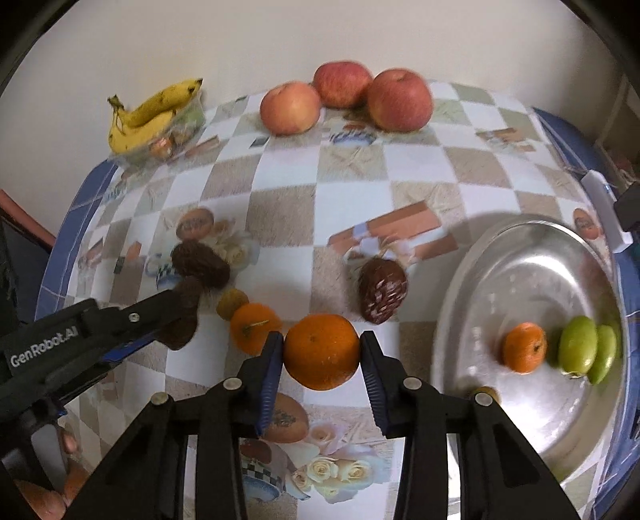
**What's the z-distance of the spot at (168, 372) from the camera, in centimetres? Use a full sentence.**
The spot at (168, 372) has a depth from the camera of 18.2 centimetres.

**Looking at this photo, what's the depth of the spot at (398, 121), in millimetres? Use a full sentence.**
The spot at (398, 121) lies at roughly 213 millimetres from the camera.

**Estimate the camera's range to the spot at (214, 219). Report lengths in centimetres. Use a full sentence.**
The estimated depth of the spot at (214, 219) from the camera is 23.1 centimetres.

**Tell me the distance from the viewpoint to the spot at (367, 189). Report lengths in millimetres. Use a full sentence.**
The spot at (367, 189) appears at a camera distance of 206 millimetres.

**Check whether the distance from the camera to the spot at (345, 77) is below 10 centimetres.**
no

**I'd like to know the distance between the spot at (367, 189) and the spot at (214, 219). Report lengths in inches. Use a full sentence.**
The spot at (367, 189) and the spot at (214, 219) sit about 6.0 inches from each other.

